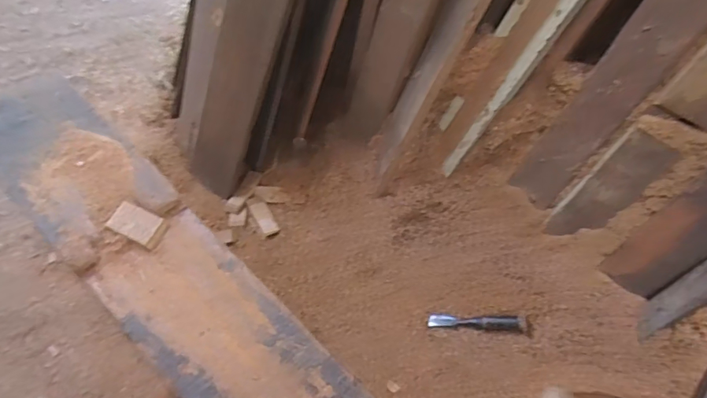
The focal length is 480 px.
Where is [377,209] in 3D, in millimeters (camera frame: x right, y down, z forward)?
(65, 29, 1282)

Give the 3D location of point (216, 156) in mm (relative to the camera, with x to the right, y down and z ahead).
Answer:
(-406, -125, 1418)

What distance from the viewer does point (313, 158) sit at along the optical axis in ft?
4.731

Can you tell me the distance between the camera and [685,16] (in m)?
0.746

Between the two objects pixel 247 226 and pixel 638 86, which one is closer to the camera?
pixel 638 86

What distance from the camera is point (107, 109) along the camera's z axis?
1.775 meters

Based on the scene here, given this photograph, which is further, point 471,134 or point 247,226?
point 247,226

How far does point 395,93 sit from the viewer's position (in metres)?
1.180

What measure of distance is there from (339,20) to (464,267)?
0.687m

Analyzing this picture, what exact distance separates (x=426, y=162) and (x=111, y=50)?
145.9 centimetres

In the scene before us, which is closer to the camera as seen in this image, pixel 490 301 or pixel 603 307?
pixel 603 307

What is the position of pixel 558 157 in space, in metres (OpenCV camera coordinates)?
(0.433, -0.087, 1.006)

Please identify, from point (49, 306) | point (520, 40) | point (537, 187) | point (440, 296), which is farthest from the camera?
point (49, 306)

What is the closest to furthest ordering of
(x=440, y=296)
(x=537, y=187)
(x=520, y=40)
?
(x=520, y=40) < (x=537, y=187) < (x=440, y=296)

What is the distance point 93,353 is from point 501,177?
1.190m

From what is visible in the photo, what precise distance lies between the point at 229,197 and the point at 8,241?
0.717 metres

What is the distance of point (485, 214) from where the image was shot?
46.19 inches

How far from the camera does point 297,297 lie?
47.86 inches

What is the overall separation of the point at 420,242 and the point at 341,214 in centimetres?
23.4

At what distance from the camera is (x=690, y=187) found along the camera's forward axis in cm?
84.9

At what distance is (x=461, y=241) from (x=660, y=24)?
0.626m

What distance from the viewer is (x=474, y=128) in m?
1.091

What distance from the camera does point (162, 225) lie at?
0.740 m
